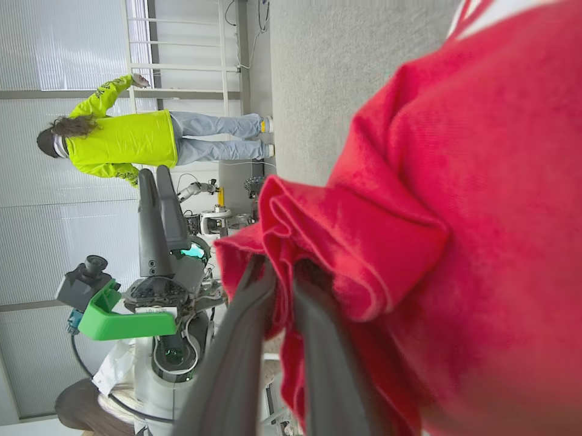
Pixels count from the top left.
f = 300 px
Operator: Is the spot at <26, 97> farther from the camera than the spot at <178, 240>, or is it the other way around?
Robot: the spot at <26, 97>
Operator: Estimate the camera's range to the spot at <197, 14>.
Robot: about 2.55 m
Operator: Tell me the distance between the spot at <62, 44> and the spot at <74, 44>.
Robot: about 0.09 m
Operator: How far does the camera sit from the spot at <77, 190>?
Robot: about 2.40 m
